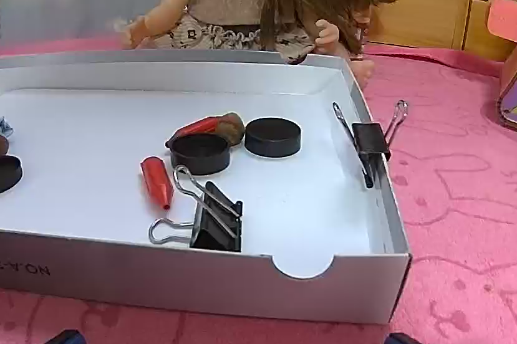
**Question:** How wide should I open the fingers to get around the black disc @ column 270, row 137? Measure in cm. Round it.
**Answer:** Maybe 3 centimeters.

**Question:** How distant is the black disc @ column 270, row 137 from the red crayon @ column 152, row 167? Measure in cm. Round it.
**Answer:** Around 7 centimeters.

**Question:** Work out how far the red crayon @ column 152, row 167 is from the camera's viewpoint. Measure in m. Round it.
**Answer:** The red crayon @ column 152, row 167 sits about 0.24 meters away.

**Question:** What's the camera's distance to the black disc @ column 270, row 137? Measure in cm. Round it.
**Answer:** About 26 centimeters.

